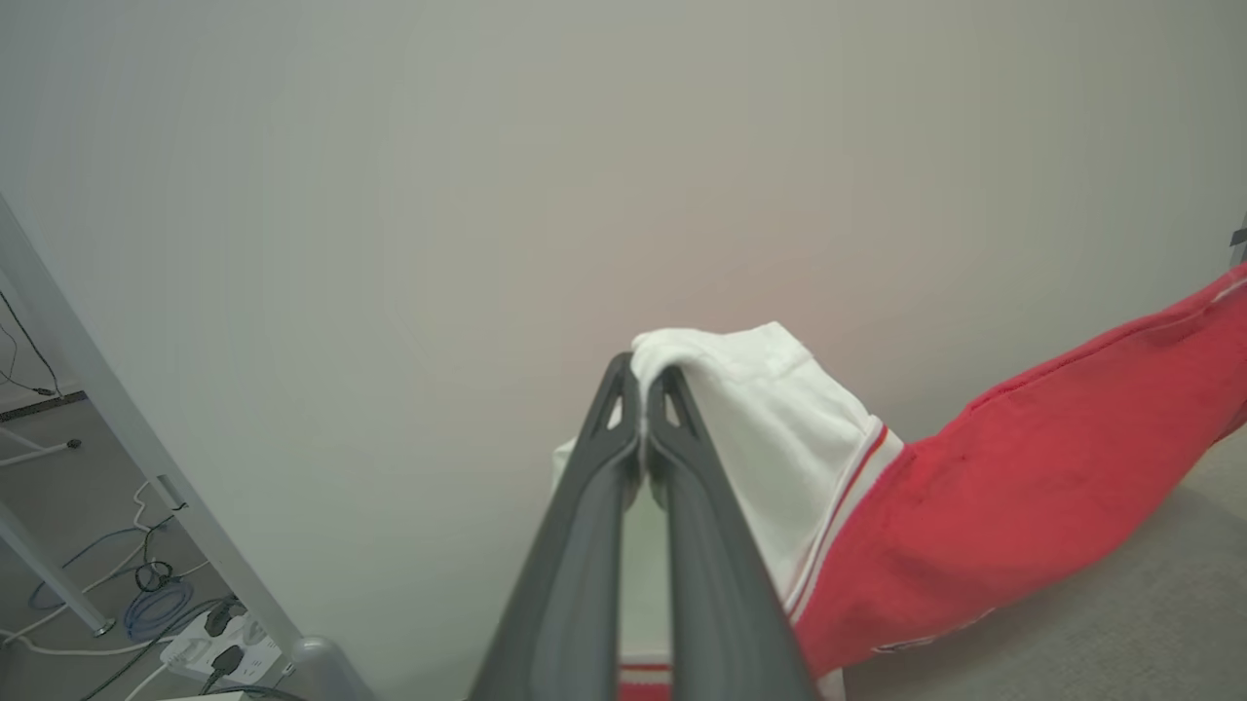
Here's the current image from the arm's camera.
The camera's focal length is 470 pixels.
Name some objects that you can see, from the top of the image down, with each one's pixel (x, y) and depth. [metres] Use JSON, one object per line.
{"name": "blue cable", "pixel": [149, 613], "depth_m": 0.835}
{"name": "black power plug", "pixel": [217, 619], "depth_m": 0.774}
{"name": "white power strip", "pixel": [192, 652], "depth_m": 0.722}
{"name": "black power plug", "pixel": [229, 660], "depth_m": 0.700}

